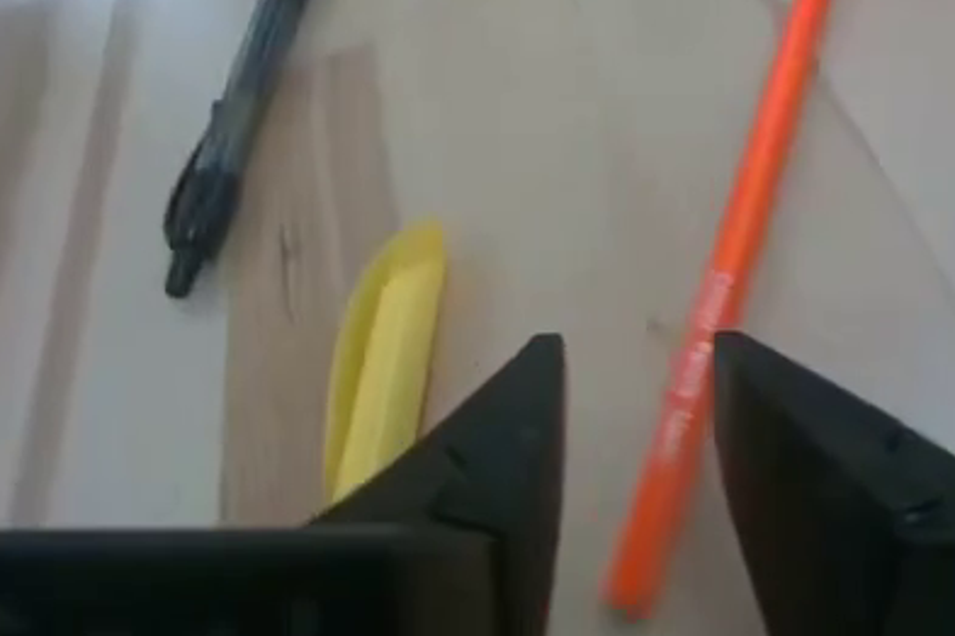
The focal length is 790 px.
What is the separation between the fingertips and the orange pencil seen at (664, 486) (centimeters)?
Answer:
Around 3 centimetres
How far does the hand need to go straight ahead to be even with the black pen seen at (205, 197) (centimeters)?
Answer:
Around 7 centimetres
Could you tell me the side and height adjustment to line the gripper up with the black pen seen at (205, 197) (centimeters)?
Answer:
9 centimetres to the left, 0 centimetres up
